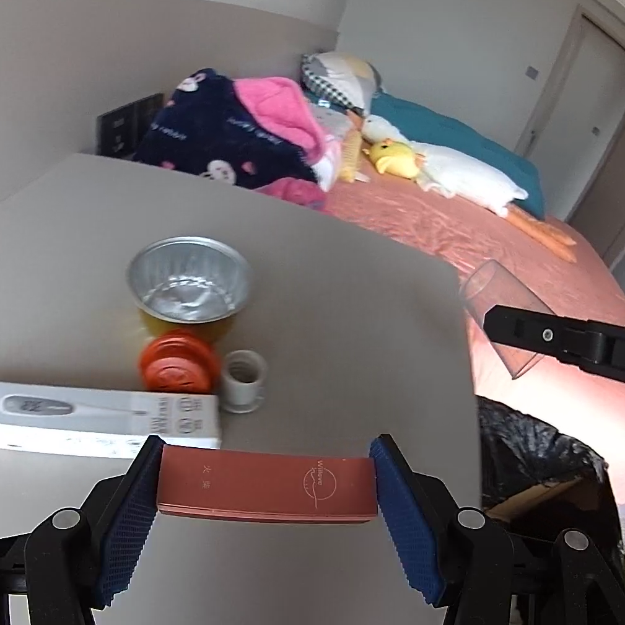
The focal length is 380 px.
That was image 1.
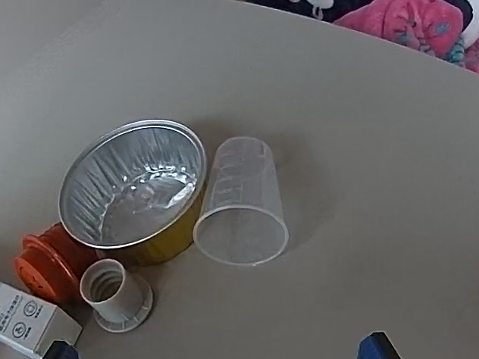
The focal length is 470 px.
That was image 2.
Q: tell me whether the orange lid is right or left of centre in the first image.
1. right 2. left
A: 2.
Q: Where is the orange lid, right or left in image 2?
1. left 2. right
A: 1.
